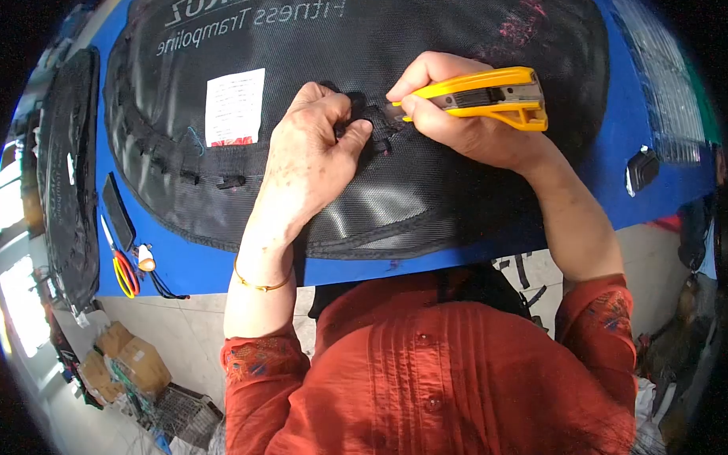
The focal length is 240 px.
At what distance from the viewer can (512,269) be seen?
97.8 centimetres

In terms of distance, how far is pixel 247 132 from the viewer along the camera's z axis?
0.766 feet

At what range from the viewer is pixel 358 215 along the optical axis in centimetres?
25.5

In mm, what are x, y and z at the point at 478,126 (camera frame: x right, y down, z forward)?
(83, -74, 151)

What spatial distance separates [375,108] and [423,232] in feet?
0.463

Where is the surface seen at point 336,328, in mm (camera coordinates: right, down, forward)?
(-41, 150, 340)

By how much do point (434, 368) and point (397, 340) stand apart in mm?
43

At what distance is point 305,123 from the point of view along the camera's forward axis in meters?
0.165

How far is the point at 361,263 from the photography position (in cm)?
27.6

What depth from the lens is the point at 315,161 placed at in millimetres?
170

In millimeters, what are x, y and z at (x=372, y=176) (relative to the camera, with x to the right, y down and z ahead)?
(9, -52, 243)

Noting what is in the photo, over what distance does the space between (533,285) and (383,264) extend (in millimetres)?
1108

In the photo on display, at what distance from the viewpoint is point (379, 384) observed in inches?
6.61

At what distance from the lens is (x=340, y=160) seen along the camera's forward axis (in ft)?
0.591

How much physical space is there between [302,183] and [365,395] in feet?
0.574

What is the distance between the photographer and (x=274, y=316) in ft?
0.843
